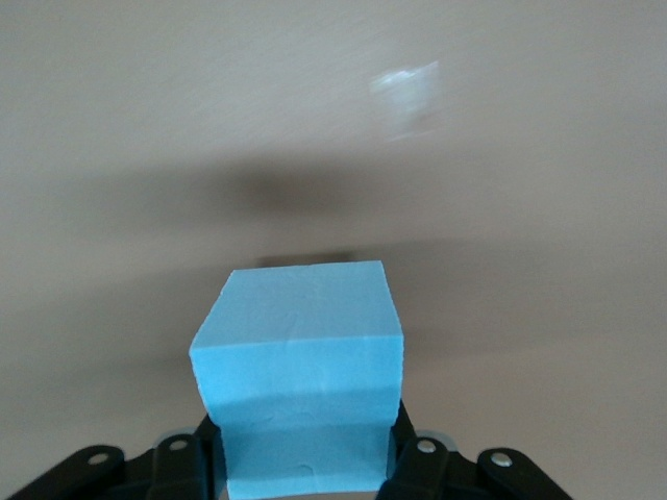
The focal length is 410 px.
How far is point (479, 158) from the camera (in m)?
0.204
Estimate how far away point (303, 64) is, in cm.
18.6
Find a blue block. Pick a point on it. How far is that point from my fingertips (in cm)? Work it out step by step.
Where the fingertips would meet: pixel (311, 407), depth ≈ 16.4 cm
Blue block: pixel (297, 346), depth ≈ 11.8 cm
Forward = object depth - fingertip depth = 11.8 - 16.4 = -4.6 cm
Right of the fingertips ≈ -0.1 cm
Down from the fingertips ≈ -3.5 cm
Total distance = √(forward² + right² + down²) = √((-4.6)² + (-0.1)² + (-3.5)²) = 5.8 cm
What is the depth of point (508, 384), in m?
0.245
